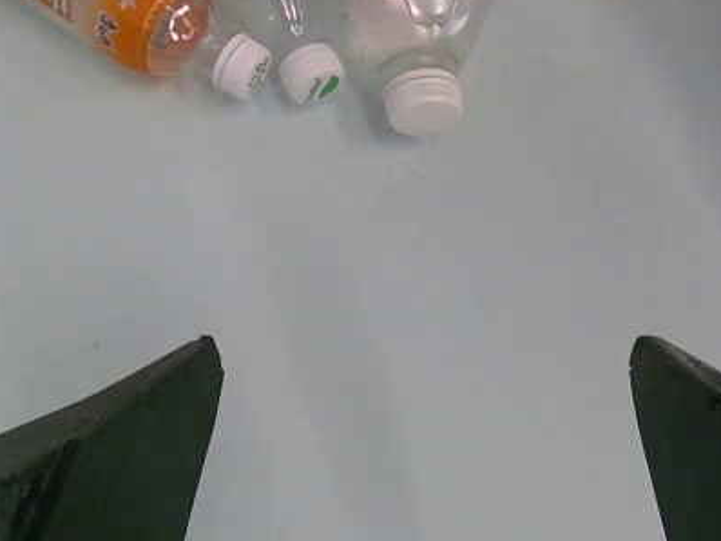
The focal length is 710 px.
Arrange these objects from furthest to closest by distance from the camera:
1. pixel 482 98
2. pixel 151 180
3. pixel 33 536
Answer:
pixel 482 98, pixel 151 180, pixel 33 536

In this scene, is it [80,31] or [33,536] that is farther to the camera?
[80,31]

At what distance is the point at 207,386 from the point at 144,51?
0.825 ft

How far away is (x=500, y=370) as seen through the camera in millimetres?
376

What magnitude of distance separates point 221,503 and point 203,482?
0.013 metres

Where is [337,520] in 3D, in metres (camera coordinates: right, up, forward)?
(-0.010, -0.121, 0.343)

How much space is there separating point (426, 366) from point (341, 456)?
0.063 m

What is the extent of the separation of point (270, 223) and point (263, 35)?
0.098 meters

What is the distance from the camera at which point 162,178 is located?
14.98 inches

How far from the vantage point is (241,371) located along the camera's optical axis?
35.8 centimetres

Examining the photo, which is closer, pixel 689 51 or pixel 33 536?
pixel 33 536

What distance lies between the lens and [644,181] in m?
0.422

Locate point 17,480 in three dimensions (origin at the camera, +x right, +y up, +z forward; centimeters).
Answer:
(-4.0, -2.4, 8.6)

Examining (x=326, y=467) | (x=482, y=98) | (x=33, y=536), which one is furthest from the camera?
(x=482, y=98)

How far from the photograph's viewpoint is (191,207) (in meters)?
0.378

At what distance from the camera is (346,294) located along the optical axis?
0.376 m

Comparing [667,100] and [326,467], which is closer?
[326,467]

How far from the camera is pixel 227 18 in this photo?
14.79 inches

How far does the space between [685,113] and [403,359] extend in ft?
0.824

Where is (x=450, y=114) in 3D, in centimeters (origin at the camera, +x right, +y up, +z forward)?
(4.7, 8.1, 36.5)

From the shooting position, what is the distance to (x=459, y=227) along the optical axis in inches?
15.59

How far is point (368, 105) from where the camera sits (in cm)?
41.0

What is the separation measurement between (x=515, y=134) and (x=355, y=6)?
12.4 cm
